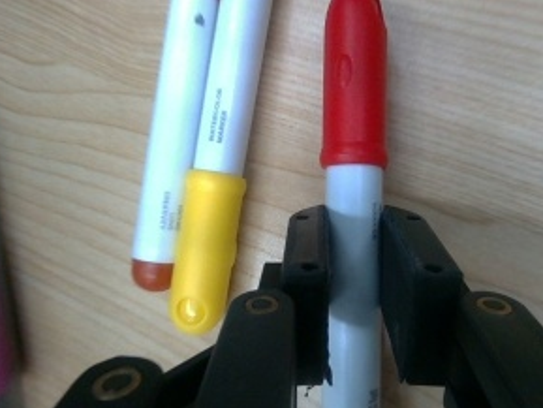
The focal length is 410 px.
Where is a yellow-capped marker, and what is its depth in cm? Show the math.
Position in the image: (207, 232)
Edge pixels: (194, 334), (217, 174)
Span in pixels = sqrt((217 - 194)^2 + (334 - 174)^2) = 162 px
Actual span ≈ 4.6 cm
Depth = focal length * actual span / span in pixels = 410 * 4.6 / 162 = 11.6 cm
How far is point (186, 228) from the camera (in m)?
0.116
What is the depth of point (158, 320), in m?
0.135
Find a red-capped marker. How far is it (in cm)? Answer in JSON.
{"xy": [354, 91], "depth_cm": 8.8}
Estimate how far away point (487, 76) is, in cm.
11.1
